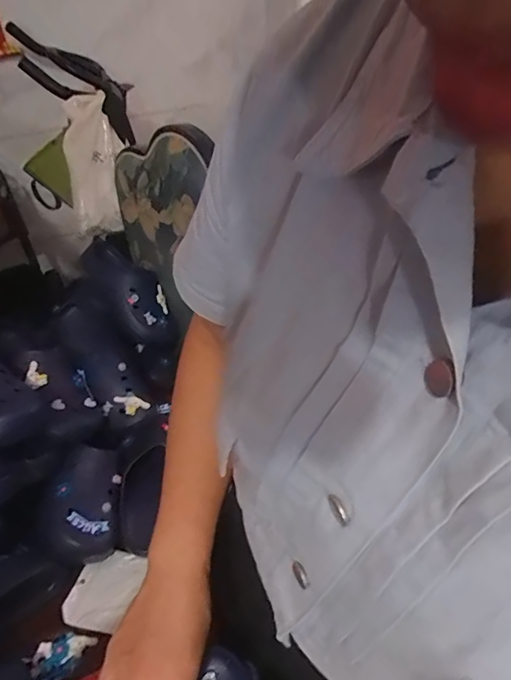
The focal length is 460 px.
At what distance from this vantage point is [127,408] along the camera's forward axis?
2.701ft

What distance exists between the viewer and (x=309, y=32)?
8.52 inches

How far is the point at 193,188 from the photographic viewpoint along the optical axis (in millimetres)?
771

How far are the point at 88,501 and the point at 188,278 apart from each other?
21.87 inches

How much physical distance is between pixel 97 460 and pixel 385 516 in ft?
2.29

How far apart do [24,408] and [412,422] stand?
1.979 ft

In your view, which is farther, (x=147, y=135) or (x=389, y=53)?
(x=147, y=135)

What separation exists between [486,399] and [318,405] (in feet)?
0.25

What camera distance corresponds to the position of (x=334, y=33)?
0.686ft

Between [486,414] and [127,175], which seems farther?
[127,175]

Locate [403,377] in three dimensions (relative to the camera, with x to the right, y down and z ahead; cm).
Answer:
(6.1, 1.6, 18.9)

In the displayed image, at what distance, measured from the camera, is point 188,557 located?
0.39 m

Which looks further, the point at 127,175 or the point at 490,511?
the point at 127,175

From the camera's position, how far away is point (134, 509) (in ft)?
2.53

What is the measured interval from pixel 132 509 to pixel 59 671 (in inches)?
9.08

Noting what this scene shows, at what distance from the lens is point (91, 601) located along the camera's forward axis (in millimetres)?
697

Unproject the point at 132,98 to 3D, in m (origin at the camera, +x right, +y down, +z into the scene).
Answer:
(-0.418, -0.820, 1.546)

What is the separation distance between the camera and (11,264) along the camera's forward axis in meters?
1.64

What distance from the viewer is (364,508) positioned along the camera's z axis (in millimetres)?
200

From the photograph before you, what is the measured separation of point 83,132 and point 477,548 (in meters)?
1.26

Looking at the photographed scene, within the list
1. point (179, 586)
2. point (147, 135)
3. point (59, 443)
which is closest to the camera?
point (179, 586)

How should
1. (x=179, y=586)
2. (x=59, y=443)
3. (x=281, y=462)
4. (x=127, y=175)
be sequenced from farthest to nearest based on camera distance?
1. (x=127, y=175)
2. (x=59, y=443)
3. (x=179, y=586)
4. (x=281, y=462)

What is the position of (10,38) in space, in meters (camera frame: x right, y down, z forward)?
(-0.819, -1.008, 1.522)
